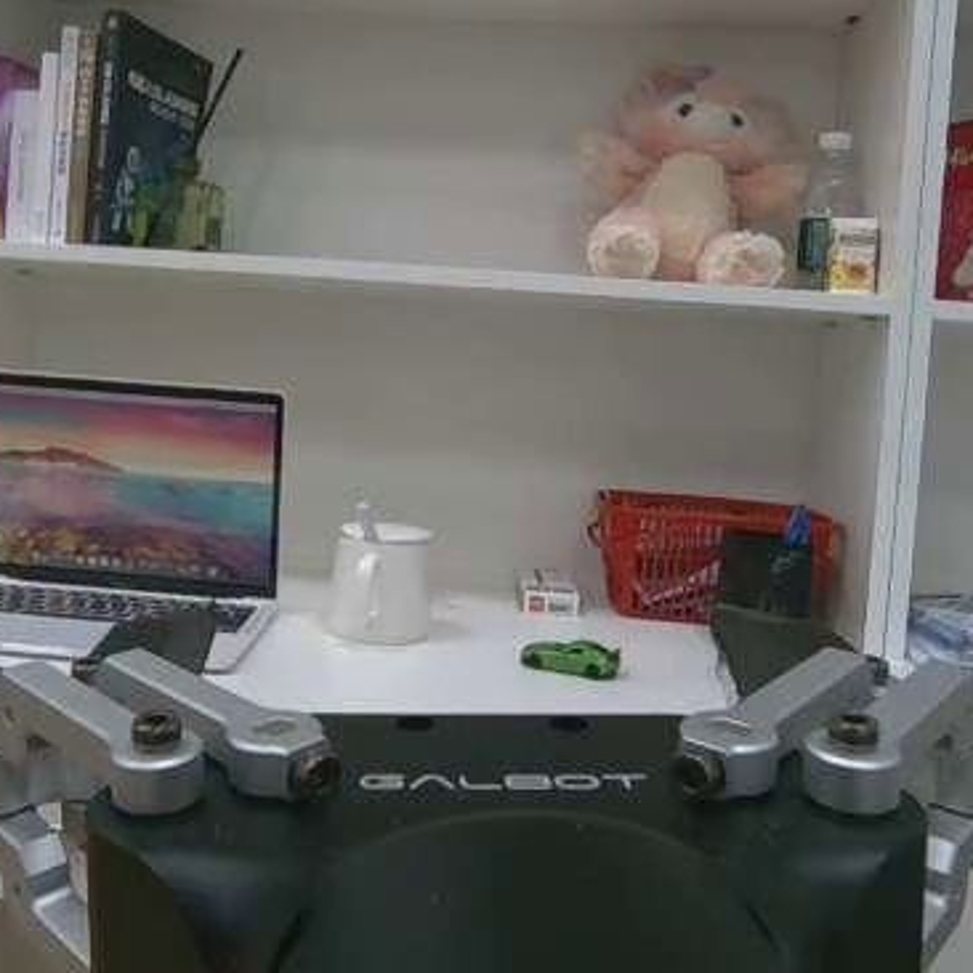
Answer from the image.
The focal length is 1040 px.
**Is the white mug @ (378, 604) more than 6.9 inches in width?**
no

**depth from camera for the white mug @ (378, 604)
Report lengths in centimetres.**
91.1 centimetres

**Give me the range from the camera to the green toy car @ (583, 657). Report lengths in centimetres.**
85.2 centimetres

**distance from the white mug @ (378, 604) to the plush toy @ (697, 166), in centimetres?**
58.4 centimetres

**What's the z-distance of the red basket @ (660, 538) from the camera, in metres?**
1.067 metres

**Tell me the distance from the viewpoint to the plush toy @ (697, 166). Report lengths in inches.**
44.1 inches

